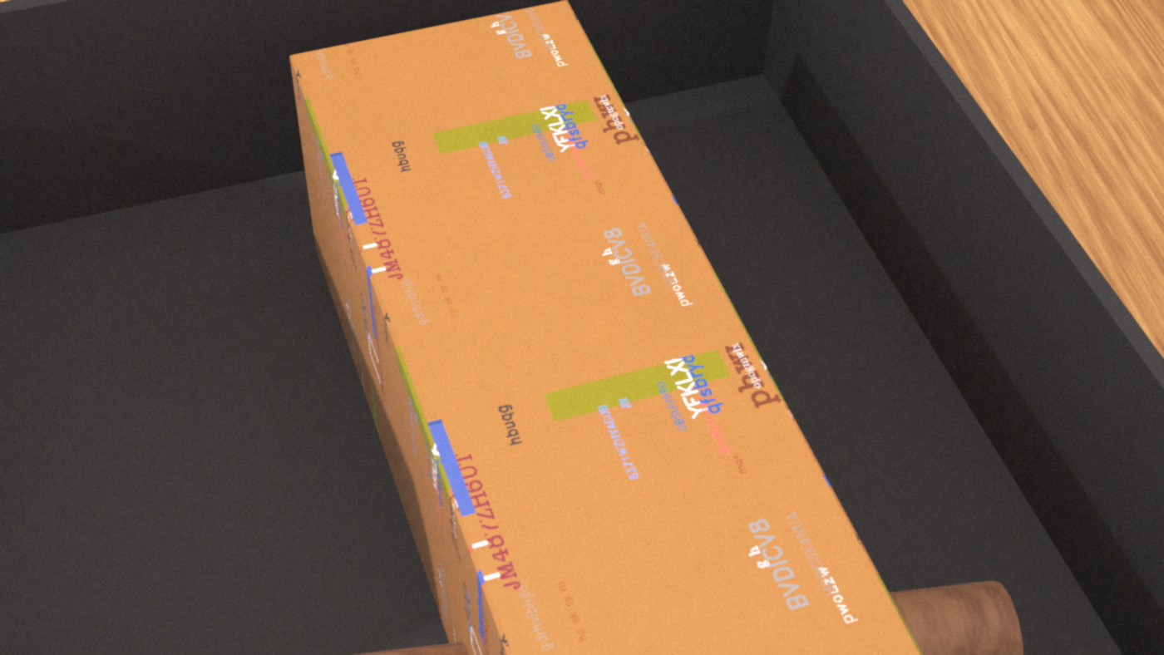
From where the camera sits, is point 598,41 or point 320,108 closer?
point 320,108

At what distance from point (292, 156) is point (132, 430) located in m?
0.098

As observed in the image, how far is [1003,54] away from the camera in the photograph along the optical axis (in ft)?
1.745

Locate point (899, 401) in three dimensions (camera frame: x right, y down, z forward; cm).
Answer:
(8.1, 1.9, 43.6)

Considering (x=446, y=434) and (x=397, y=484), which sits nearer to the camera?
(x=446, y=434)

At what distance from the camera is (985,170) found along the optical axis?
1.304 feet

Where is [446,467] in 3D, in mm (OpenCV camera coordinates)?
(-26, 27, 333)

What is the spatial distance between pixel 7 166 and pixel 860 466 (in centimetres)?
23.5

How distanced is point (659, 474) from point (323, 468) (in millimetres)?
115

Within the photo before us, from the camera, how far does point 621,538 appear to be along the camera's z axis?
1.059 feet

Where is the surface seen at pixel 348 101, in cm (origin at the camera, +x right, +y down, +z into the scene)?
(-5.5, -5.3, 40.2)

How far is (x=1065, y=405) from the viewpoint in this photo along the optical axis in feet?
1.269

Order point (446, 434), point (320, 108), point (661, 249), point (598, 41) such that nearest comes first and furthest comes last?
point (446, 434) → point (661, 249) → point (320, 108) → point (598, 41)

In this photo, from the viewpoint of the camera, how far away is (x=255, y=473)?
416mm

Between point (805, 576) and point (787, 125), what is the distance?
215mm

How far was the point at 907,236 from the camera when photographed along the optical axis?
44.7 centimetres

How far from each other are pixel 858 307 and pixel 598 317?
0.120 m

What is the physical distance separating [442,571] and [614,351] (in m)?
0.061

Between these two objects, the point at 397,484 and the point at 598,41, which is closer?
the point at 397,484

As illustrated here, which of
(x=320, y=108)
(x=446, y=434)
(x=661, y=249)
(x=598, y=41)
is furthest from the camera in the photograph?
(x=598, y=41)

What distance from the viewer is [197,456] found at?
0.419 m

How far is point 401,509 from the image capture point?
41.0 centimetres

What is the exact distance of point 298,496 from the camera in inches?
16.21
